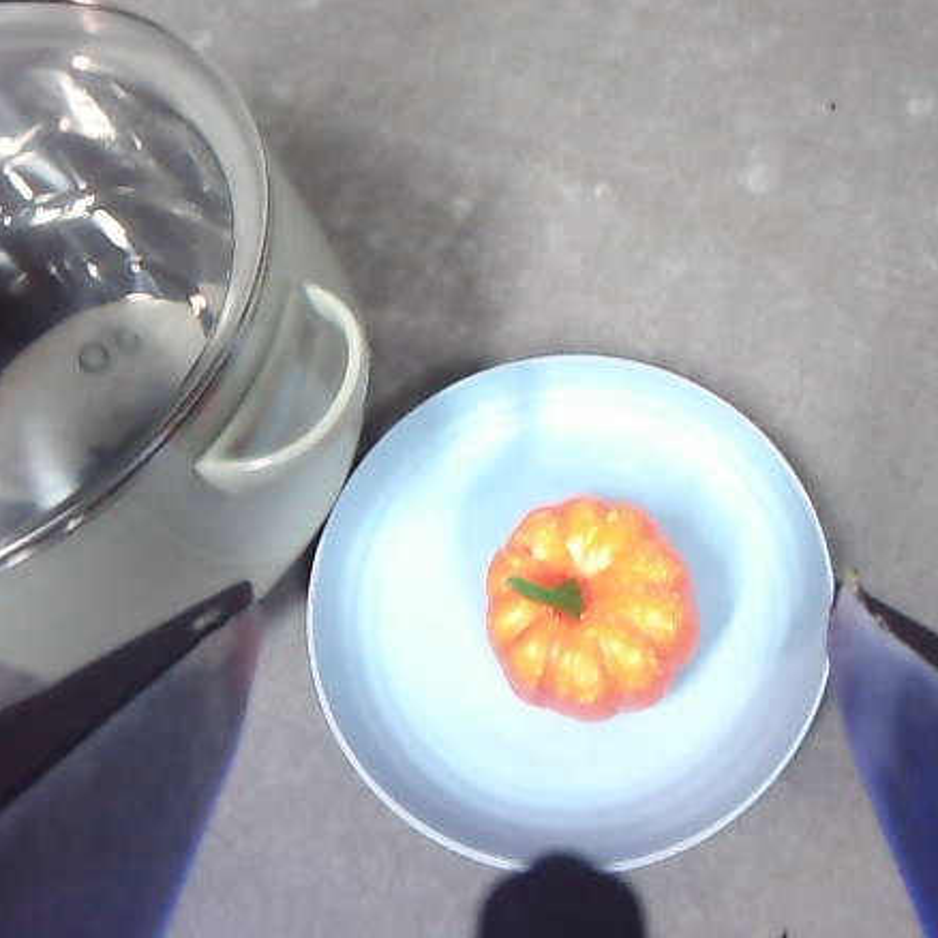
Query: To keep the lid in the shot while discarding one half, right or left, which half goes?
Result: right
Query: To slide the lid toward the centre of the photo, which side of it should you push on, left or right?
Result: left
